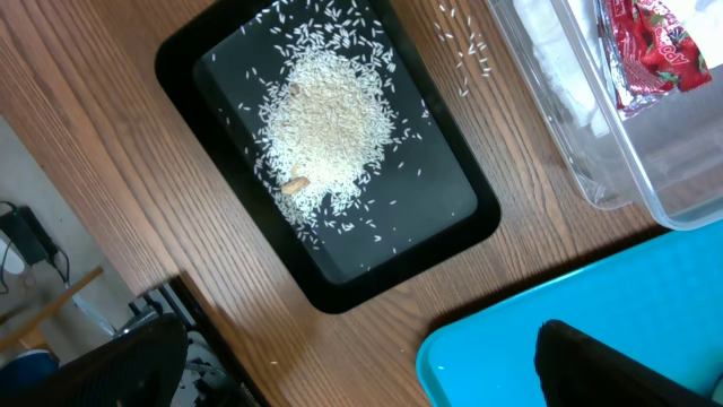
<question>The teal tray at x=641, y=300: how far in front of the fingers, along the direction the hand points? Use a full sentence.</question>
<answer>The forward distance from the fingertips along the gripper's axis to the teal tray at x=641, y=300 is 8.1 in.</answer>
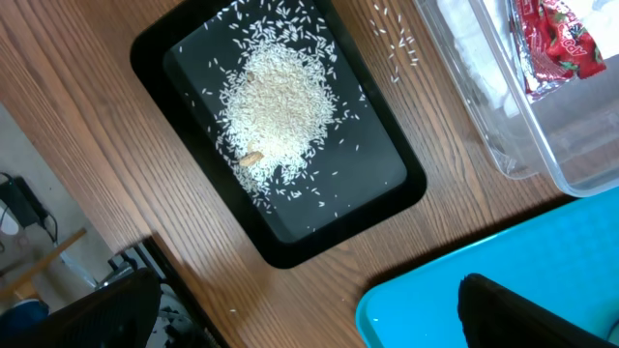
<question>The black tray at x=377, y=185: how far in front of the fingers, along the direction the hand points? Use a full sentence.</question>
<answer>The forward distance from the fingertips along the gripper's axis to the black tray at x=377, y=185 is 9.3 in.</answer>
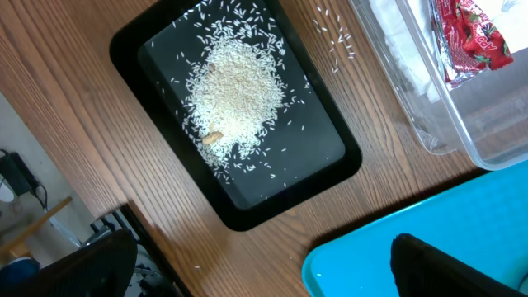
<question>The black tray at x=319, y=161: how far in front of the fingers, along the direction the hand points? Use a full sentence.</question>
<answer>The forward distance from the fingertips along the gripper's axis to the black tray at x=319, y=161 is 9.2 in.</answer>
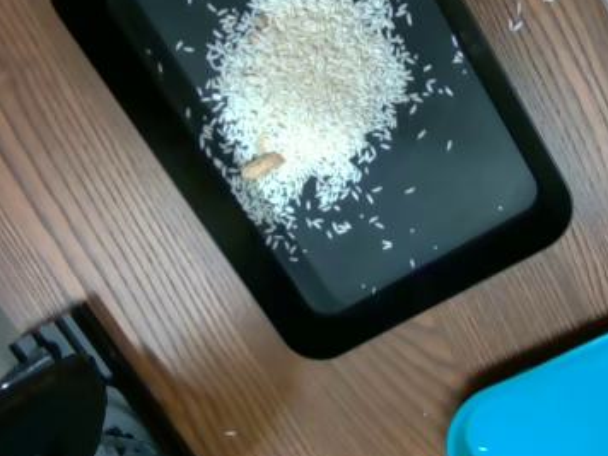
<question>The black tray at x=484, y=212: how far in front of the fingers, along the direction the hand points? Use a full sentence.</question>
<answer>The forward distance from the fingertips along the gripper's axis to the black tray at x=484, y=212 is 9.3 in.</answer>
